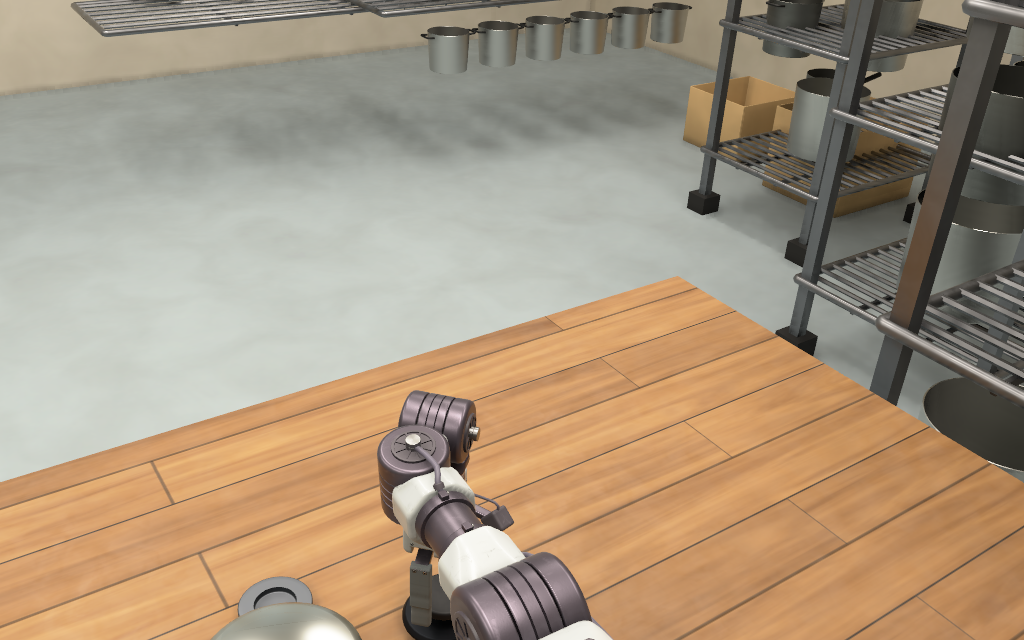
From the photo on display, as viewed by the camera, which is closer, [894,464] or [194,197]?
[894,464]

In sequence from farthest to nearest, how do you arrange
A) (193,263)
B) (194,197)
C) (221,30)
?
(221,30), (194,197), (193,263)

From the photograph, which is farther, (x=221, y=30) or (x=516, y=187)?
(x=221, y=30)

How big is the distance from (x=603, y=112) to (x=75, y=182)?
112.63 inches

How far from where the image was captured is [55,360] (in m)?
3.032

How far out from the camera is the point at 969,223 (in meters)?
2.990

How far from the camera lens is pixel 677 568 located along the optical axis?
1245mm

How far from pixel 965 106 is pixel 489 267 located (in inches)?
93.48

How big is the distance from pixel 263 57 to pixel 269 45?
8.5 centimetres

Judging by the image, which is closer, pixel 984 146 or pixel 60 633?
pixel 60 633

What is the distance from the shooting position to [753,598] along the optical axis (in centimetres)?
120.5

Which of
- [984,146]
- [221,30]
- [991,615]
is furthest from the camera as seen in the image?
[221,30]

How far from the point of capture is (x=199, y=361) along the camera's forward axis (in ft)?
10.047

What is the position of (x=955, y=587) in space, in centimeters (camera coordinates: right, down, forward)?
(58.3, 35.1, 123.7)

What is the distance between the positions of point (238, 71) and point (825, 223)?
417.5 cm

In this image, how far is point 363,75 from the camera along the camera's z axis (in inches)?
234.15

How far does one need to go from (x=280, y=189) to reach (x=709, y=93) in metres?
2.237

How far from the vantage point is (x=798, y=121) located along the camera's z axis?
12.890 feet

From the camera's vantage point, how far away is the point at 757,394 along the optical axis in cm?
160.7

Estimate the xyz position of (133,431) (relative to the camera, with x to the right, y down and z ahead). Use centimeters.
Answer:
(-109.9, 32.4, 273.2)

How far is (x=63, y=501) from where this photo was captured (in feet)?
4.286

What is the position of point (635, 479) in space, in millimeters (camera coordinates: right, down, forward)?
(184, 237, 1399)

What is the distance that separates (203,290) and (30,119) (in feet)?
7.481
